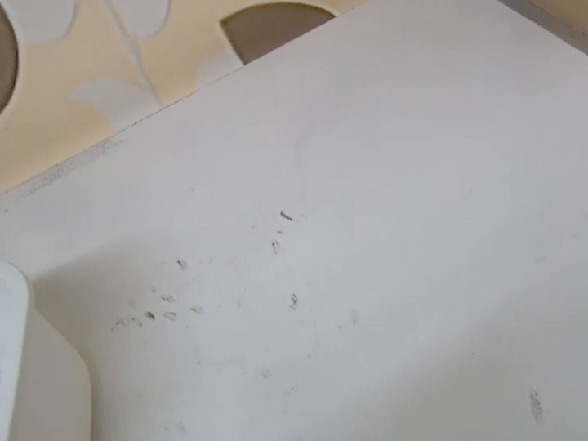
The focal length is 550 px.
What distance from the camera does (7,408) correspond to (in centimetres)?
23.2

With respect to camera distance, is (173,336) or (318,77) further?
(318,77)

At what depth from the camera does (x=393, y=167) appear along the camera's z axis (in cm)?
36.0

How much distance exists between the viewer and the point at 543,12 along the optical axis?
0.507 m

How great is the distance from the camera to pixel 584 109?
0.329 metres

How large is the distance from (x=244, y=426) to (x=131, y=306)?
128 mm

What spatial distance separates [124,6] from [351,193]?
0.261 meters

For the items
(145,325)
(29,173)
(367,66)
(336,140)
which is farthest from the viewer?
(29,173)

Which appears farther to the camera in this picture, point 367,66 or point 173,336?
point 367,66

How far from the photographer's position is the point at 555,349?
22.8 cm

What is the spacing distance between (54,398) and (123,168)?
0.242 m

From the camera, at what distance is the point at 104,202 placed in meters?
0.456

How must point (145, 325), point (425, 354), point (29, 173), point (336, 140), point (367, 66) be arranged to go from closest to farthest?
point (425, 354) < point (145, 325) < point (336, 140) < point (367, 66) < point (29, 173)

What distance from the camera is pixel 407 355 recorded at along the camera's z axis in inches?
10.10

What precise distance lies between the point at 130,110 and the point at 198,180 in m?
0.148

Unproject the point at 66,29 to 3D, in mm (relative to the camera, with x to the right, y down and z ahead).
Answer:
(-171, -134, 499)

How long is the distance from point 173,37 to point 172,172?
13.4 cm

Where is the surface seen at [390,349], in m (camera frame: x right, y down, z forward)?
(0.049, 0.059, 0.263)

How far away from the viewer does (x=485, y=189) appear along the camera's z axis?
0.314 m

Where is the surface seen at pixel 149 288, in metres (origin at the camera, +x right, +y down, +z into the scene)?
(-0.087, 0.042, 0.365)

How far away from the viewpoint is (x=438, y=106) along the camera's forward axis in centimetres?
38.7

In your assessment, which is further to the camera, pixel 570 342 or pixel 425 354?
pixel 425 354

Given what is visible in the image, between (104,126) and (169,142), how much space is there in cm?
9.0
